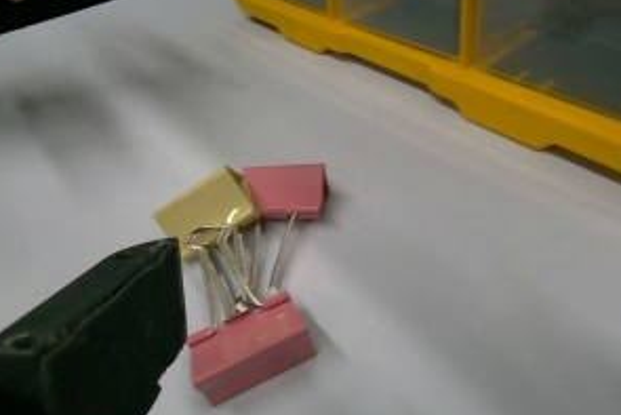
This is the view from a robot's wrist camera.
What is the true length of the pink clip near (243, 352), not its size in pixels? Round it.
4 centimeters

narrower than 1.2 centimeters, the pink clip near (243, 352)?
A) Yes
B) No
B

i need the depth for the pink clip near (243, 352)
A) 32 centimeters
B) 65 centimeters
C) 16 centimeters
C

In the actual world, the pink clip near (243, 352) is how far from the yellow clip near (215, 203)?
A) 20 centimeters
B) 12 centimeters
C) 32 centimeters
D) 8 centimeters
D

